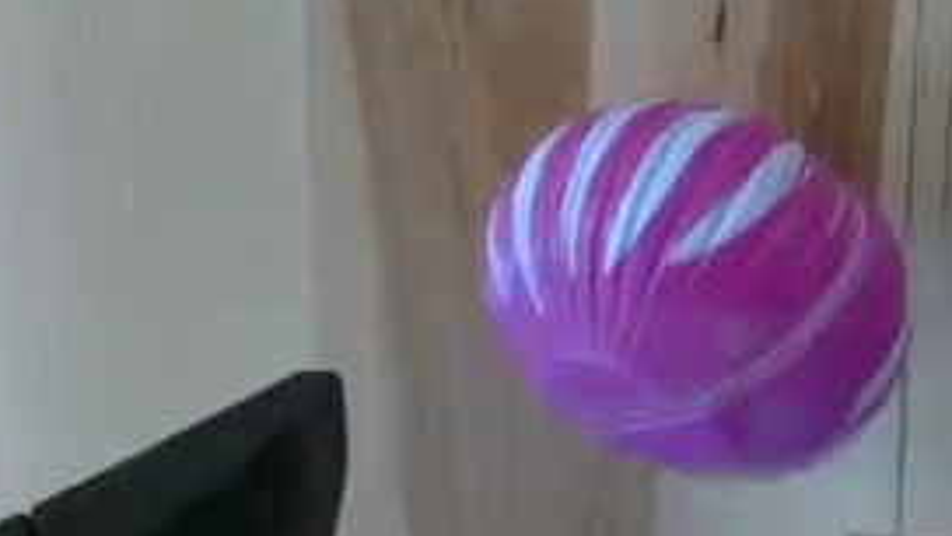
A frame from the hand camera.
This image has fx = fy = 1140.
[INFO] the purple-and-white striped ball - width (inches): 2.2
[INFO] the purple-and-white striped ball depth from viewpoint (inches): 5.3
